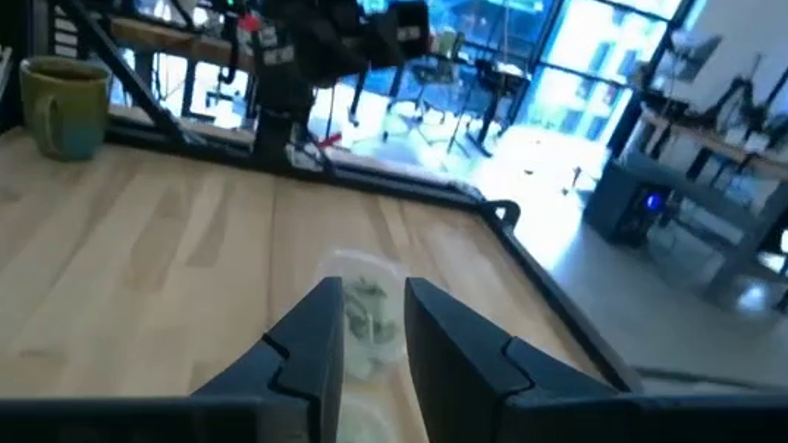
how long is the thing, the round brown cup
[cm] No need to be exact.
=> 13cm
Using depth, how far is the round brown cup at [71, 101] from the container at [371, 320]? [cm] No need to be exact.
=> 43cm
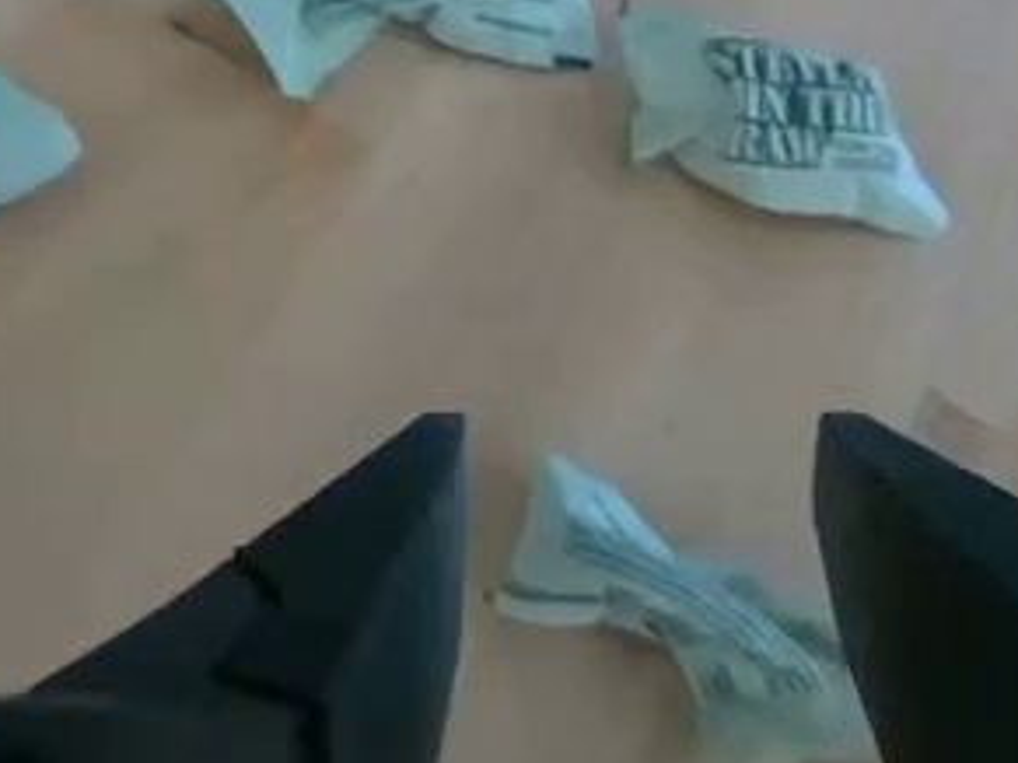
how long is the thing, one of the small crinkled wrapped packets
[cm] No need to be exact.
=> 5cm
